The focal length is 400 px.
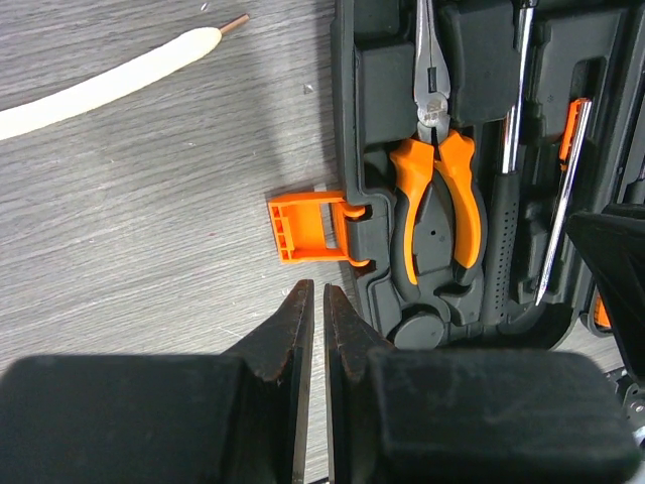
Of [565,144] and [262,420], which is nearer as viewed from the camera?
[262,420]

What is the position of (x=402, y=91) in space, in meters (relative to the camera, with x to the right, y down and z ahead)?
(0.035, -0.067, 0.172)

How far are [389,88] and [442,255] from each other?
0.102m

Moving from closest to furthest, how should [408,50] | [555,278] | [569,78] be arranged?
[408,50]
[569,78]
[555,278]

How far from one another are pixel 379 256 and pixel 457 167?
0.059 metres

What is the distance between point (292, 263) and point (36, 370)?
0.192 metres

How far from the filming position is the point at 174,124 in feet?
0.580

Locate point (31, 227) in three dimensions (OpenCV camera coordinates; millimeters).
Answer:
(-136, -8, 181)

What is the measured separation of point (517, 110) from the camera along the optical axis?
0.643ft

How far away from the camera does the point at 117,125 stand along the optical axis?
0.562 feet

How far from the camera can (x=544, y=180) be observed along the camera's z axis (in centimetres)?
22.5

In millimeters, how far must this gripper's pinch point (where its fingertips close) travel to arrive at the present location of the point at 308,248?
72

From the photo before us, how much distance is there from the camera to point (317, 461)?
317 mm

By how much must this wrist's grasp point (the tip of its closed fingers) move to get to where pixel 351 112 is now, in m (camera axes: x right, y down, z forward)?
(0.014, -0.072, 0.016)

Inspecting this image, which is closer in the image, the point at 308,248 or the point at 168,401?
the point at 168,401

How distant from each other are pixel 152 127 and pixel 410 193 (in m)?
0.124

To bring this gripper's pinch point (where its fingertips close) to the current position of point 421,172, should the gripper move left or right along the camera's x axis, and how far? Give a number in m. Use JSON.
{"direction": "right", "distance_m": 0.050}

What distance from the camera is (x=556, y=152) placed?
0.214m

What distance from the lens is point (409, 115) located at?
0.582 feet

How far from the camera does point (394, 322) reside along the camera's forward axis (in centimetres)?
23.2

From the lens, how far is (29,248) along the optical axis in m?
0.185

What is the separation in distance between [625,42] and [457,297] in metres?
0.154

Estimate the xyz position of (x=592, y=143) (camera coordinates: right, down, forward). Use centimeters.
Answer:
(14.5, -5.4, 21.0)

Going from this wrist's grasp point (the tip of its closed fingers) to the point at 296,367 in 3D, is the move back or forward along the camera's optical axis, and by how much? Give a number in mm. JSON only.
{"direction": "back", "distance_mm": 63}

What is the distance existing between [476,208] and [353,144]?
82 millimetres

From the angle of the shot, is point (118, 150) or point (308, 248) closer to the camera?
point (118, 150)

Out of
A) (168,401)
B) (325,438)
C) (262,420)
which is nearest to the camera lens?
(168,401)
